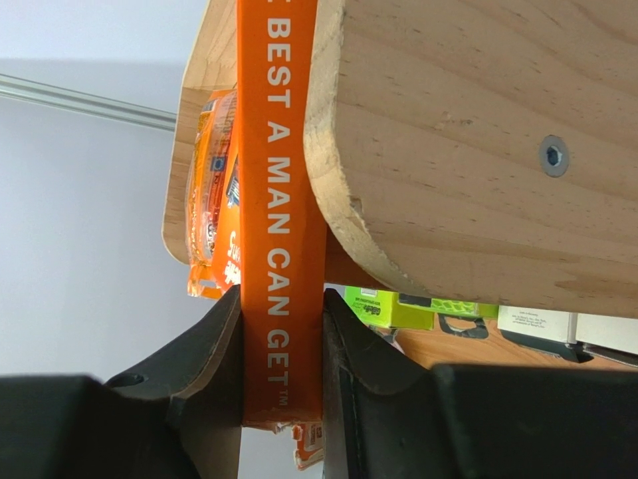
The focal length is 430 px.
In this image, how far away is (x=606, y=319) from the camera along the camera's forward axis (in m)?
0.263

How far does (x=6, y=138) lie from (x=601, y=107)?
91.6 centimetres

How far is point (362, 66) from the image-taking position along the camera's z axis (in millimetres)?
92

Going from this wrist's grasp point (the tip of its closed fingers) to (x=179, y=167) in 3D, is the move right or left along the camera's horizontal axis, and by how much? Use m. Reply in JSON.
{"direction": "left", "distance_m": 0.131}

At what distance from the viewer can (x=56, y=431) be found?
32mm

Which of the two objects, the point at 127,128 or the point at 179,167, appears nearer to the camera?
the point at 179,167

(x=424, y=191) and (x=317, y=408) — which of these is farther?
(x=317, y=408)

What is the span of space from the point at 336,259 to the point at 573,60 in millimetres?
82

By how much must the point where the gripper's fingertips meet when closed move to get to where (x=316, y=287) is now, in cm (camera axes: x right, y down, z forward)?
(1.3, -0.4, -3.5)

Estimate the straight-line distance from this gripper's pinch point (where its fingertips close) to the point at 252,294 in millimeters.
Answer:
36

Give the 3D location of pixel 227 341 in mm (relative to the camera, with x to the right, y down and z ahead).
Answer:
(-20, 22, 92)

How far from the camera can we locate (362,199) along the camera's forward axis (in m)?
0.090

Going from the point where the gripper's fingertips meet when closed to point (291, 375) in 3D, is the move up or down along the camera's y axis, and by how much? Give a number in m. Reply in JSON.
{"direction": "down", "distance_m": 0.020}

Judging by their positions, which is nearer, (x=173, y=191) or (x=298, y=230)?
(x=298, y=230)

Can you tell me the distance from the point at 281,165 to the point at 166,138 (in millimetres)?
836

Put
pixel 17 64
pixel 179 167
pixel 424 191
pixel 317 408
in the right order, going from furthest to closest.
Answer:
pixel 17 64 → pixel 179 167 → pixel 317 408 → pixel 424 191

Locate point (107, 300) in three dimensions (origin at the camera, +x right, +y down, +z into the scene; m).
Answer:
(-0.424, 0.122, 0.823)

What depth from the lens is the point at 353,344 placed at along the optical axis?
0.090 meters

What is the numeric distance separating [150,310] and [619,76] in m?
0.874

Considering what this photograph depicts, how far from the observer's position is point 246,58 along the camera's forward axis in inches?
4.01

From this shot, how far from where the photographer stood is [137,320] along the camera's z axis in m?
0.849

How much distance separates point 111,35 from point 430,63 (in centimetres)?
77.5

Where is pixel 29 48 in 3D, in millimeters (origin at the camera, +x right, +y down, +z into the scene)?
(-505, -333, 699)

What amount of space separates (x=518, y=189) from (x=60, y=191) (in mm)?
871

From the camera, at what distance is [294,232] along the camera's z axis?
0.111 meters

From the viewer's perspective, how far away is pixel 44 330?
0.775 meters

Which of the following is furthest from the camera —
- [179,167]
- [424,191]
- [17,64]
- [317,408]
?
[17,64]
